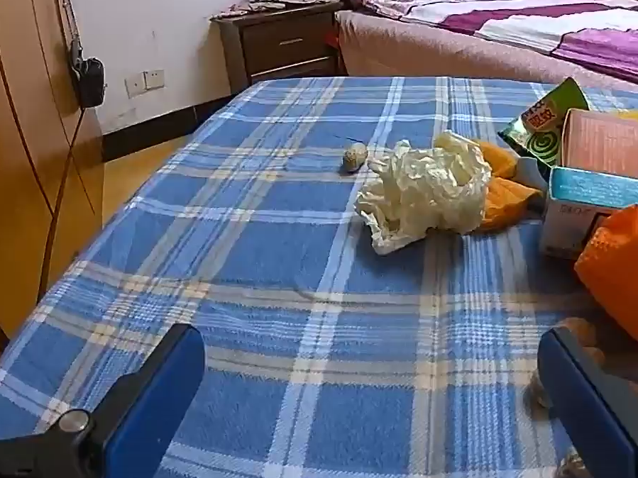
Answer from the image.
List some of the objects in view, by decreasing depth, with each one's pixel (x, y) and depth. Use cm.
- brown wooden nightstand: [257, 47]; 156.9 cm
- walnut shell: [356, 155]; 29.1 cm
- green snack wrapper: [536, 133]; 27.0 cm
- crumpled white paper: [415, 192]; 20.6 cm
- walnut shell: [585, 332]; 15.9 cm
- walnut shell: [537, 393]; 14.2 cm

